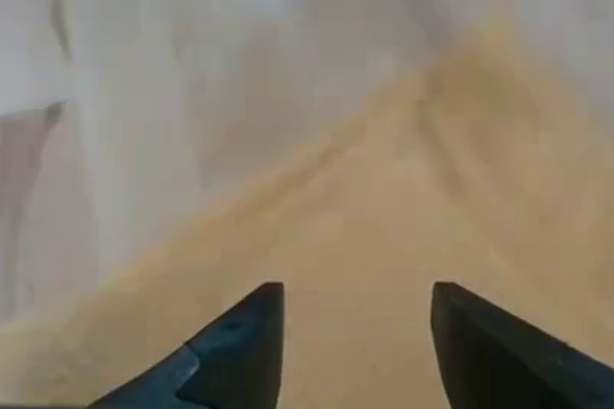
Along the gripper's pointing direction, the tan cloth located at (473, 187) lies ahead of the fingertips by 8.5 cm.
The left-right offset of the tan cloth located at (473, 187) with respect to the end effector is 4.9 cm right.
